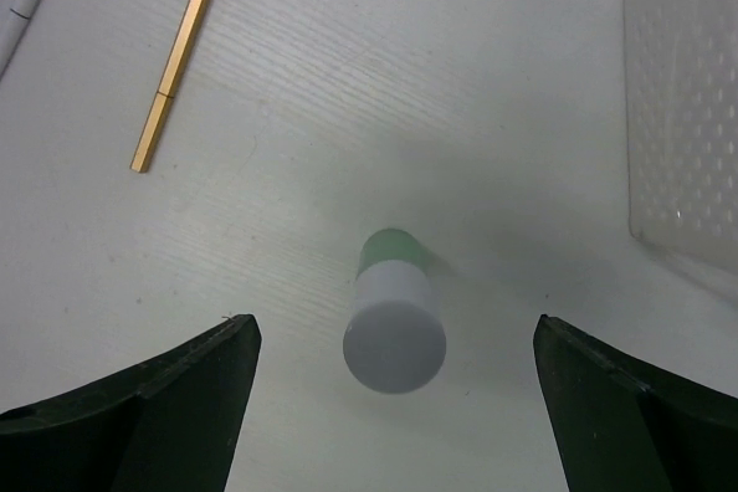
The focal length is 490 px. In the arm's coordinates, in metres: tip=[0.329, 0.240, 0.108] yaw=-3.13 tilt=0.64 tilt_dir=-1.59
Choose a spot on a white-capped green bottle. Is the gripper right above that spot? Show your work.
White-capped green bottle: at (393, 343)
Going straight down, the gripper lands at: (393, 326)
Error right in the picture ≈ 0.000 m
Error up in the picture ≈ -0.001 m
Picture right, in the arm's axes = (cos(yaw), sin(yaw)) = (cos(-3.13), sin(-3.13)) = (-1.000, -0.012)
Picture up, in the arm's axes = (-sin(yaw), cos(yaw)) = (0.012, -1.000)
Move = error right · picture right + error up · picture up = 0.000 · (-1.000, -0.012) + (-0.001) · (0.012, -1.000) = (0.000, 0.001) m
Target = tip + move = (0.329, 0.240) + (0.000, 0.001) = (0.329, 0.241) m
Length of the move = √(0.000² + 0.001²) = 0.001 m
Lined up (within 0.02 m)? 0.001 < 0.02, so yes
